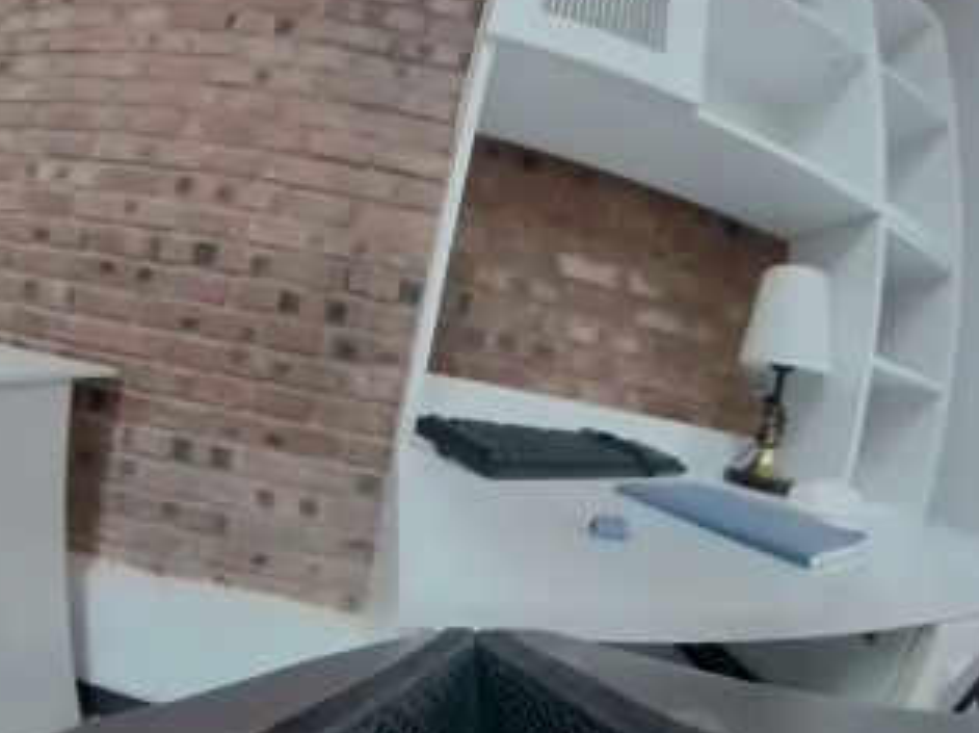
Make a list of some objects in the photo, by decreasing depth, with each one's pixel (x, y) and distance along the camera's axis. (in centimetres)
white table lamp: [790, 329]; 66.6 cm
black keyboard: [494, 450]; 45.1 cm
blue folder: [787, 531]; 35.6 cm

